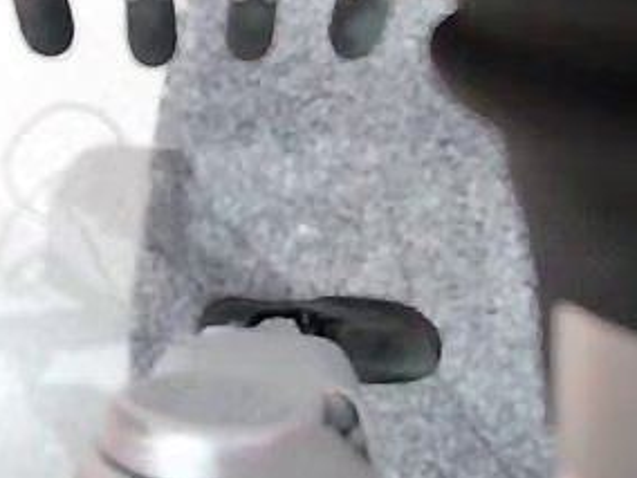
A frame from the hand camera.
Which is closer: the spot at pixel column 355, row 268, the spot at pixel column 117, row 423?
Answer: The spot at pixel column 117, row 423.
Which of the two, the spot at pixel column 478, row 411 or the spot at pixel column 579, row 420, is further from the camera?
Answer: The spot at pixel column 478, row 411.
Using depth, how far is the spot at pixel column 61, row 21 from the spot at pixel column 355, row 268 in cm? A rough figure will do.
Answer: Around 45 centimeters.
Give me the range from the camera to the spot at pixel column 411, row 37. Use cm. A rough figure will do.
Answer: Around 64 centimeters.
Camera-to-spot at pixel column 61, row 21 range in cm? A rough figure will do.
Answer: Around 20 centimeters.
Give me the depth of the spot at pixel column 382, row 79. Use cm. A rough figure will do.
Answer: Around 63 centimeters.
